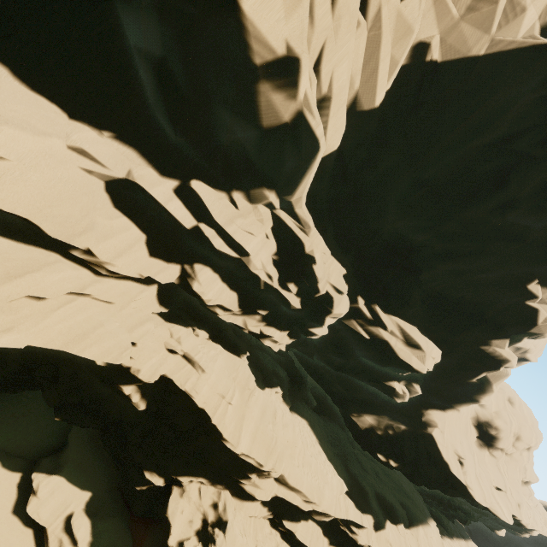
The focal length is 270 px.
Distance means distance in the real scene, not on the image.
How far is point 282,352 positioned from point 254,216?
458 inches

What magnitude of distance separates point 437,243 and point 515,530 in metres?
31.5

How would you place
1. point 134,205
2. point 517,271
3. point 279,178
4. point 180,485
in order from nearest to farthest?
point 134,205 < point 279,178 < point 180,485 < point 517,271

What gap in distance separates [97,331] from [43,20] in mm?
8096

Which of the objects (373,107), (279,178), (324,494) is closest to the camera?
(279,178)

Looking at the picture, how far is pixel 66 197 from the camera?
7691 mm

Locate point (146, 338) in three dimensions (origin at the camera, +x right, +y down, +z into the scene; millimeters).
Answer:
(-4873, 2510, 10500)

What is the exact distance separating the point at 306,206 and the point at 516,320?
1633 centimetres

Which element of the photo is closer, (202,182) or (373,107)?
(202,182)

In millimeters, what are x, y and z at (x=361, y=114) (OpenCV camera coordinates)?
(4147, -7432, 12820)

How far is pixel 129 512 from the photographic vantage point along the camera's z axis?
47.9 ft

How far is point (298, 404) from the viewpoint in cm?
2403

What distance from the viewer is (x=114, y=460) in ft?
48.9

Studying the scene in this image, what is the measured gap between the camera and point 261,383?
60.4ft

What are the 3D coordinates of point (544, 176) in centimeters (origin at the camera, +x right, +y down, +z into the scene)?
(1504, -538, 1516)

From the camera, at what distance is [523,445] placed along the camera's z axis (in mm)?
23125

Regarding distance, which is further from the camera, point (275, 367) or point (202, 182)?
point (275, 367)

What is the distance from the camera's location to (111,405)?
13.3m

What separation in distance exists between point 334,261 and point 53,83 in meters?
13.6

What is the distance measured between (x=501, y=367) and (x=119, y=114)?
26007 millimetres

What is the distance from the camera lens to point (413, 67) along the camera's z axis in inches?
508

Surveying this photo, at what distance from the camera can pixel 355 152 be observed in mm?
14859

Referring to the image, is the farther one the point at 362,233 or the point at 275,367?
the point at 275,367
